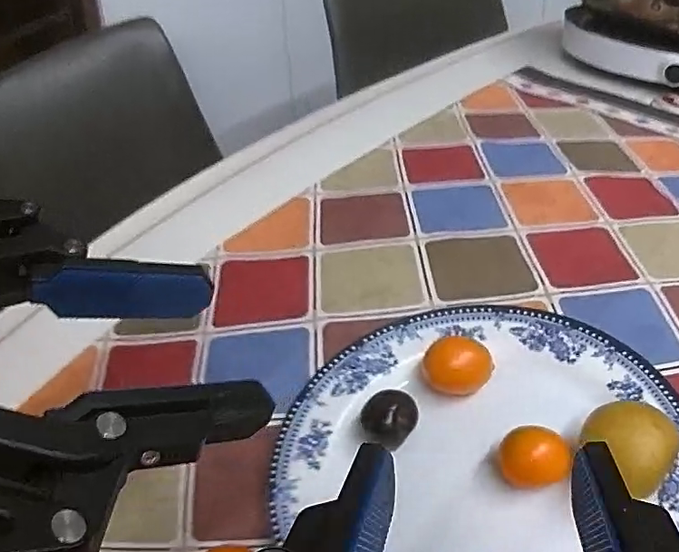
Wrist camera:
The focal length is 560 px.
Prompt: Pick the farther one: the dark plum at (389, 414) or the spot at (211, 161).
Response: I think the spot at (211, 161).

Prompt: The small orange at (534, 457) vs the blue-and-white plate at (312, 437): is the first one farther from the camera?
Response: No.

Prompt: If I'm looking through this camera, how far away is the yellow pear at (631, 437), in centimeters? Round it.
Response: Its depth is about 21 cm.

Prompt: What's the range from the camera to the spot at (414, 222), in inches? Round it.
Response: 17 in or so.

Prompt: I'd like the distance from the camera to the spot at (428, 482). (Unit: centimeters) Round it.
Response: About 26 cm from the camera.

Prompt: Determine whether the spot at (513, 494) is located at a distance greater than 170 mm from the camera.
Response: Yes.

